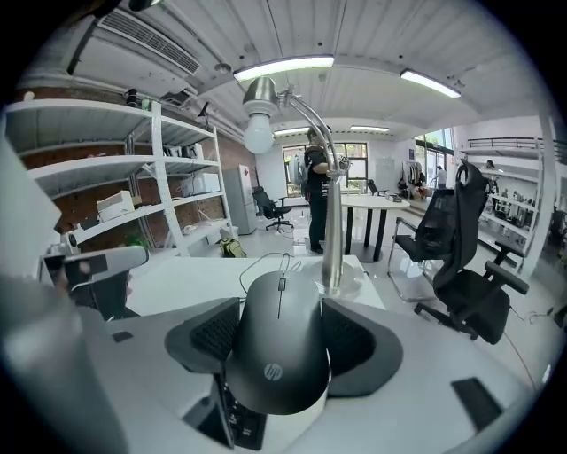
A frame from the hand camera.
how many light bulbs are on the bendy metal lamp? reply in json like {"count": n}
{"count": 1}
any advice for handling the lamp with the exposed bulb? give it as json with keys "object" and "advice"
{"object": "lamp", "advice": "hold it by the metal neck and avoid bumping or squeezing the bulb, since it could break"}
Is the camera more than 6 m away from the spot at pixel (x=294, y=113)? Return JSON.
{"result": false}
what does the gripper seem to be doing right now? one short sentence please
it seems to be picking up or holding a computer mouse over a white table.
